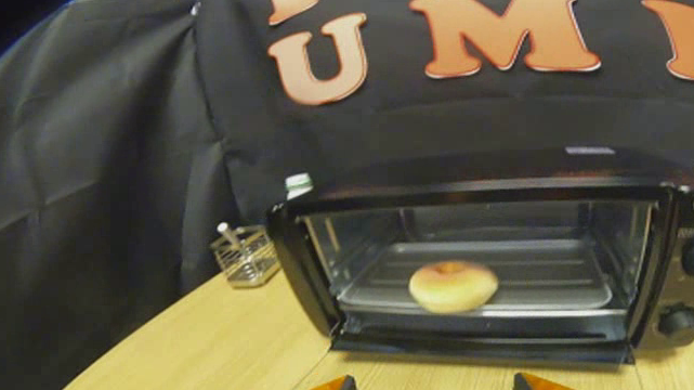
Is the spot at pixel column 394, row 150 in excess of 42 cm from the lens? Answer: yep
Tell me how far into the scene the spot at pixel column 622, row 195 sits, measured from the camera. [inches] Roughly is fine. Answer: I'd estimate 7 in.
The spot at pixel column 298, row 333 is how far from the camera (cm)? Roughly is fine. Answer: The depth is 44 cm.
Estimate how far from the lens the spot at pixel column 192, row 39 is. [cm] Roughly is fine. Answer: 97 cm or so.
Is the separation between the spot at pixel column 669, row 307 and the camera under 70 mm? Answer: nope
